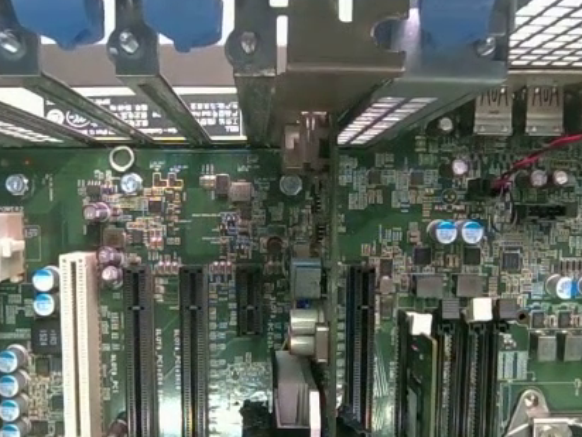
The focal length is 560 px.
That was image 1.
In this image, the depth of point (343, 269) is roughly 206mm.
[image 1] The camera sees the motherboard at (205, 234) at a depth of 205mm.
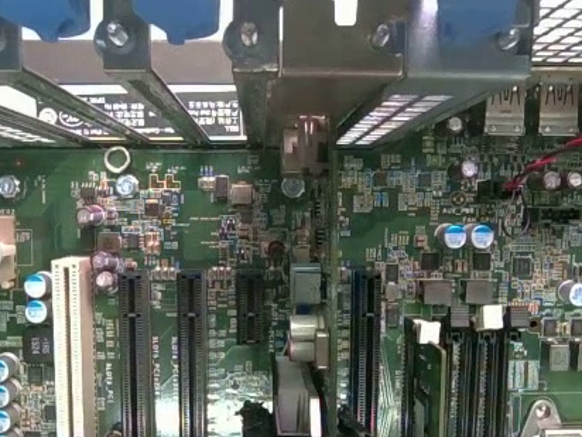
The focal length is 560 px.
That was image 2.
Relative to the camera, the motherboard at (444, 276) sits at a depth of 201mm.
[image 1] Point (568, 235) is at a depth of 212mm.
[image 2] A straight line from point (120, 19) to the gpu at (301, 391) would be 94mm long.
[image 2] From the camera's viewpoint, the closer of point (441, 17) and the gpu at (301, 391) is point (441, 17).
